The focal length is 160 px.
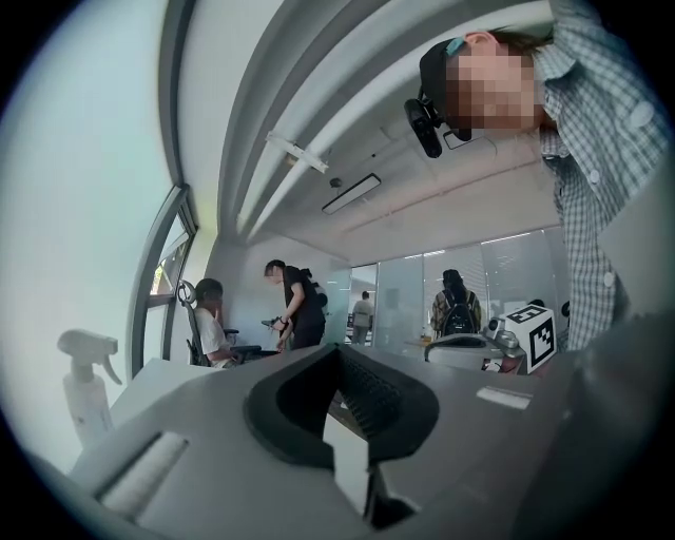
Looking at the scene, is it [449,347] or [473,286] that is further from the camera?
[473,286]

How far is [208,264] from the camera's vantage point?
1.644 metres

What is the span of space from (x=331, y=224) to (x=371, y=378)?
4.199m

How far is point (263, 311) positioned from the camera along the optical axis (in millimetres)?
2787

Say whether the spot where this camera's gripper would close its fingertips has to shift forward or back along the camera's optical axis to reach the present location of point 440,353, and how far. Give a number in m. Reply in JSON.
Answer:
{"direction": "forward", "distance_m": 0.068}

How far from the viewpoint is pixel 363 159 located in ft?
7.272

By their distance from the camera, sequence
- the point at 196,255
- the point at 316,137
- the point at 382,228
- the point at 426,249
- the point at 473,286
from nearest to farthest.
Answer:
the point at 316,137, the point at 196,255, the point at 473,286, the point at 426,249, the point at 382,228

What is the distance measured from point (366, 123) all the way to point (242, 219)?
2.009 metres

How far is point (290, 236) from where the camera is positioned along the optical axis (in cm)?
345.0

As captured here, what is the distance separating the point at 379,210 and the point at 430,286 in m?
1.992

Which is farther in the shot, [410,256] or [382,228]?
[382,228]

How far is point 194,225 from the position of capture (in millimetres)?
1363

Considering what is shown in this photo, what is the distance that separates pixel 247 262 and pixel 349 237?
283.1 centimetres

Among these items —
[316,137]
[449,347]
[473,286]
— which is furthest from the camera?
[473,286]

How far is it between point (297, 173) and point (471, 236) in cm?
281.7

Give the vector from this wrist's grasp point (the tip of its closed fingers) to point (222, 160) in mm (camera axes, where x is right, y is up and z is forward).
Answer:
(-655, 663, 576)

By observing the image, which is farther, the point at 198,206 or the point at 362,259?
the point at 362,259

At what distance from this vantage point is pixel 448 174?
2193mm

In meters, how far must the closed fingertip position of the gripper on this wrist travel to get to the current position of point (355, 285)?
4.165

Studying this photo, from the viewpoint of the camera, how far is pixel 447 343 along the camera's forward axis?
7.77 inches

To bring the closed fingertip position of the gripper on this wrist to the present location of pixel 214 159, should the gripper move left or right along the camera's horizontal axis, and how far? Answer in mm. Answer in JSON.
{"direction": "left", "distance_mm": 683}

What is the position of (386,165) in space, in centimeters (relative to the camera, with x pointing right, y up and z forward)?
(81.9, 168.2, 226.7)

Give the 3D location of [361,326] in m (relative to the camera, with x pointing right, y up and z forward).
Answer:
(0.547, -1.281, 3.347)

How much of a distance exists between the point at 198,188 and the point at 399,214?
141.61 inches

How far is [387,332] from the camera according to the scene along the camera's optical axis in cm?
307.7

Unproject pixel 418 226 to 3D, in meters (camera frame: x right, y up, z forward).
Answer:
(1.693, 0.868, 3.024)

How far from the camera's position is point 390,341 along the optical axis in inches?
116.77
